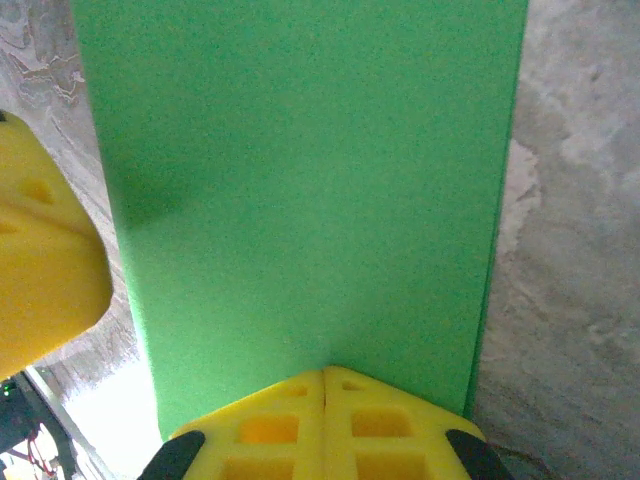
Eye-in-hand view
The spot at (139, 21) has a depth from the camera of 3.9 inches.
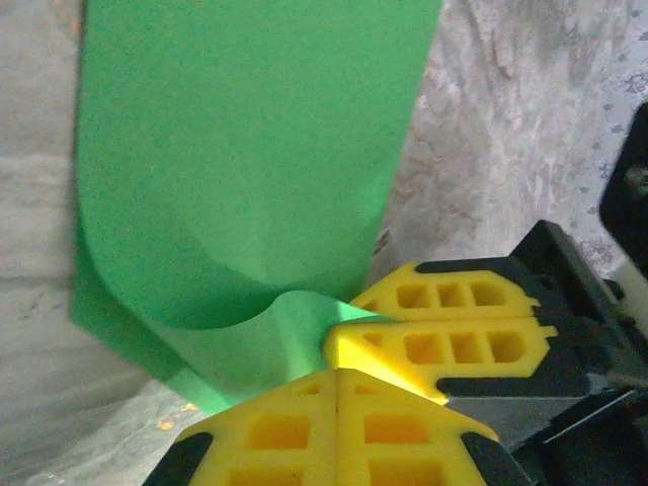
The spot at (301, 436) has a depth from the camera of 2.9 inches.
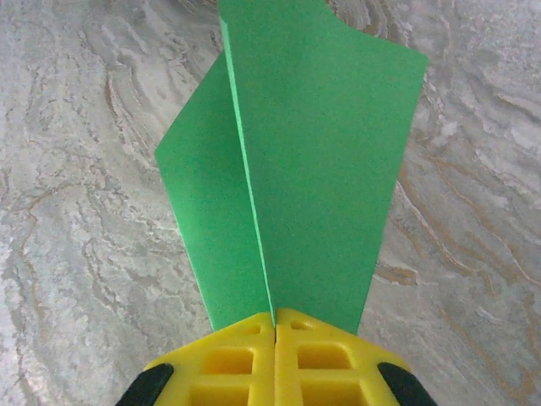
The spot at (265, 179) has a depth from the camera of 4.7 inches.
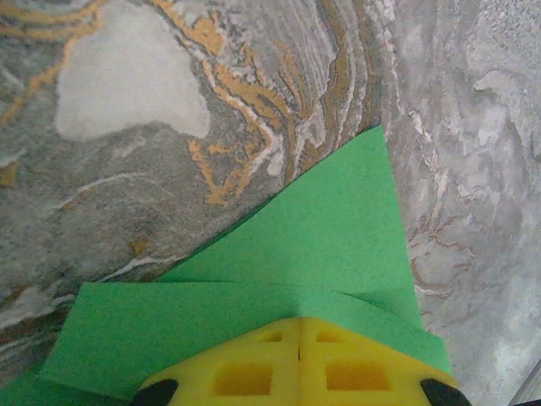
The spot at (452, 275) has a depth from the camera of 6.3 inches.
